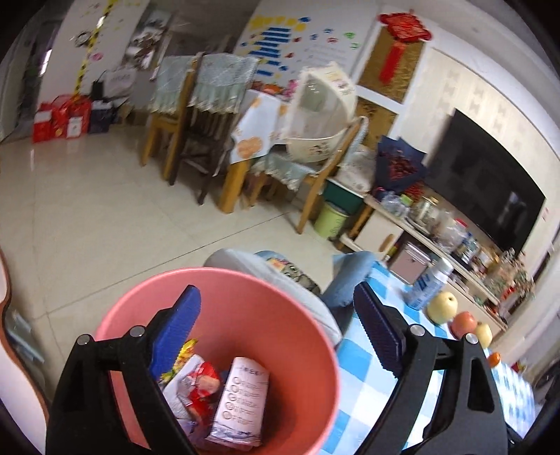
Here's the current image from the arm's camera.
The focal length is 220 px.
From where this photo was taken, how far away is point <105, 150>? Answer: roughly 146.5 cm
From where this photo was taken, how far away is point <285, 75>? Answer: roughly 170.9 cm
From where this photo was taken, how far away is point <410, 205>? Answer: roughly 133.0 cm
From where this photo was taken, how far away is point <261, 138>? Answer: roughly 112.8 cm
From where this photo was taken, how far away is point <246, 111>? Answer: roughly 98.8 cm
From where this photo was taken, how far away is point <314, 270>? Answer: roughly 124.3 cm
